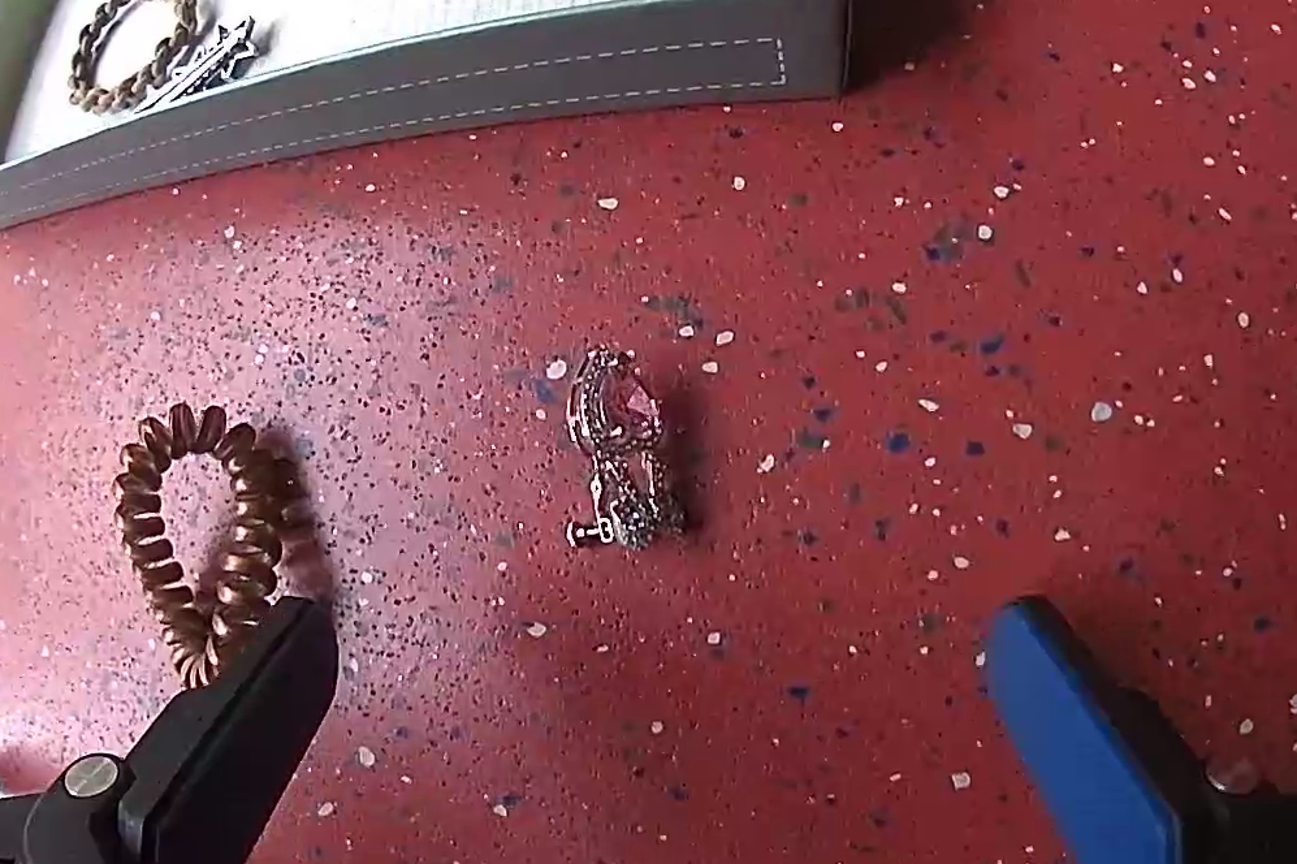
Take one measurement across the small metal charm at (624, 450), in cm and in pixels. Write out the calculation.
Actual size ~ 3.2 cm
Endpoints: (623, 351), (625, 546)
Size in the image = sqrt((625 - 623)**2 + (546 - 351)**2) = 195 px
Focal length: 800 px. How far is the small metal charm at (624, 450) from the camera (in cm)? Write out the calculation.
Distance = focal length * actual size / size in the image = 800 * 3.2 / 195 = 13.1 cm
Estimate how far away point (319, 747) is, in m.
0.141
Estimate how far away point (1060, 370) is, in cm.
12.8
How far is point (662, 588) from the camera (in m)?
0.134
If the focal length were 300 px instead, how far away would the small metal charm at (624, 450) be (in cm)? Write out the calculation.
Distance = focal length * actual size / size in the image = 300 * 3.2 / 195 = 4.9 cm
